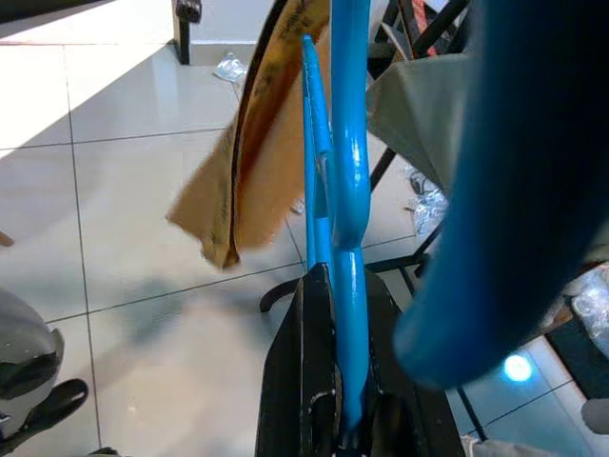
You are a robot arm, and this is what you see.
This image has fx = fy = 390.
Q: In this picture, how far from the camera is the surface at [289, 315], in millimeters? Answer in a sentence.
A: The surface at [289, 315] appears at a camera distance of 82 millimeters.
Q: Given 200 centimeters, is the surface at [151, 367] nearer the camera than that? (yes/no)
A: Yes.
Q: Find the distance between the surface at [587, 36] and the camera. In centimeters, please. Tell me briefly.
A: The surface at [587, 36] sits 5.0 centimeters from the camera.
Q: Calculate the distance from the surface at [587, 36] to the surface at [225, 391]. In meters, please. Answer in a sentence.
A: A straight line from the surface at [587, 36] to the surface at [225, 391] would be 0.916 meters long.
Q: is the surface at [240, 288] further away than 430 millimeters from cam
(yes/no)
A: Yes.
